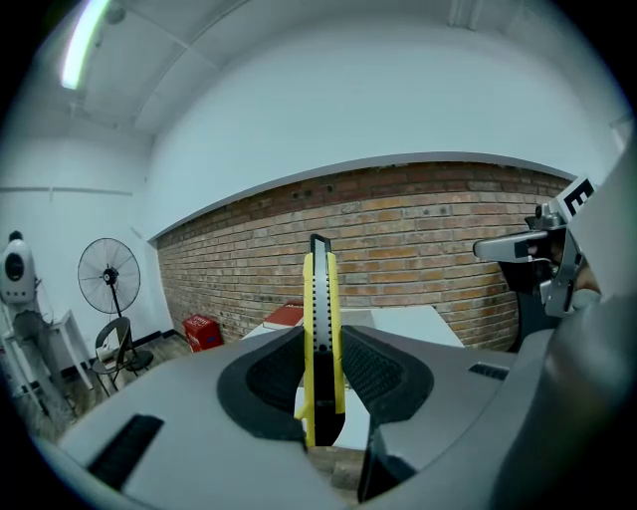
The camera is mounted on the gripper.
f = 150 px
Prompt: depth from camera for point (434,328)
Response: Roughly 44 centimeters.

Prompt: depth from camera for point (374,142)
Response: Roughly 50 centimeters.

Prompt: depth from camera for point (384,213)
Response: Roughly 65 centimeters.

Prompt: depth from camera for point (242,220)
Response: Roughly 89 centimeters.

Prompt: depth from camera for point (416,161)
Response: Roughly 53 centimeters.

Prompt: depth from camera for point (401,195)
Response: Roughly 62 centimeters.

